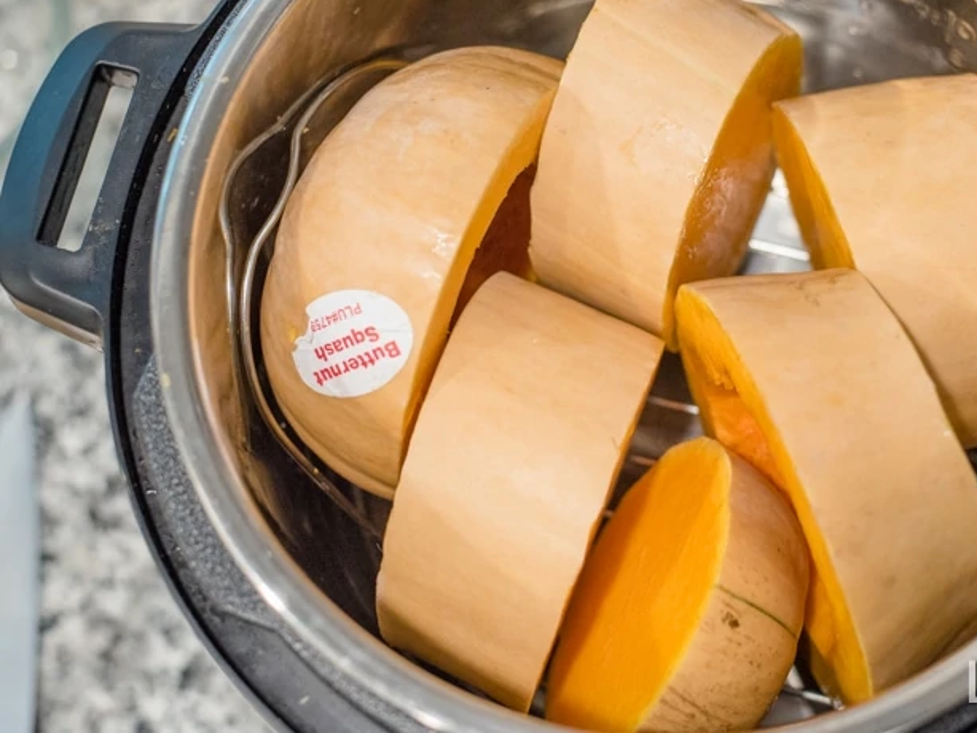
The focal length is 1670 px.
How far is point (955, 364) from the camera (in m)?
0.376
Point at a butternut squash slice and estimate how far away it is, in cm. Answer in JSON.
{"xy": [399, 246], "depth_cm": 36.3}
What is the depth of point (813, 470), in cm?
34.4
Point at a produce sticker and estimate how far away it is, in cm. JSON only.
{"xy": [353, 343], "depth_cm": 36.6}
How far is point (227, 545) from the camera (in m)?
0.334
